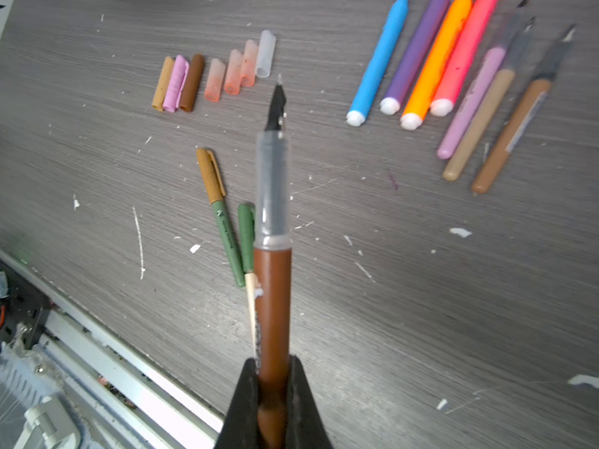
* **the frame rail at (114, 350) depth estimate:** 25.9 centimetres.
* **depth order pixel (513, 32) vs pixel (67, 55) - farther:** Pixel (67, 55).
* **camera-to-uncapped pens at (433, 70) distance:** 20.2 centimetres.
